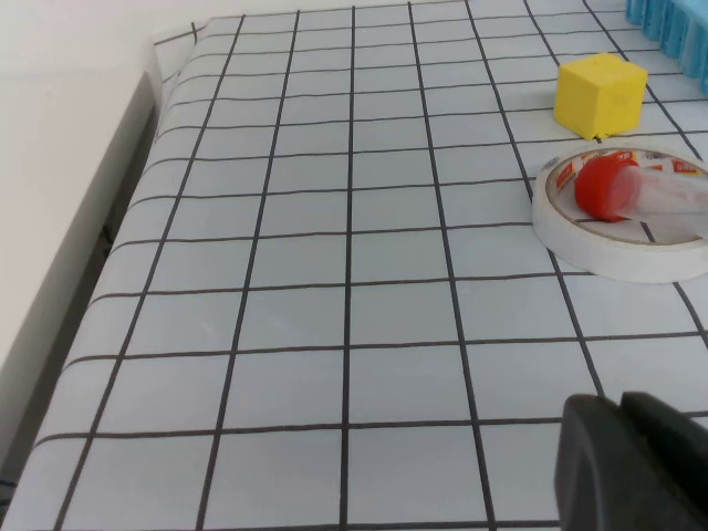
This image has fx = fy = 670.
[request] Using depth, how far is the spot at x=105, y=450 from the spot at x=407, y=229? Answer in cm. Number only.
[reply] 18.3
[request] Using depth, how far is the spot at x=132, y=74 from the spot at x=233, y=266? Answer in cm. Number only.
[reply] 40.7
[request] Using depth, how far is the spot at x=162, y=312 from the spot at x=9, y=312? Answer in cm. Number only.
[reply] 13.4
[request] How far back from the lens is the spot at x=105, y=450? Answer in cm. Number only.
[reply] 26.3
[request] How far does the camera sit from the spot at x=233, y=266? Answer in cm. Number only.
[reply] 34.7
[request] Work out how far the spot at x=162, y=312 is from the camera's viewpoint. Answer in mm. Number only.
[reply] 323
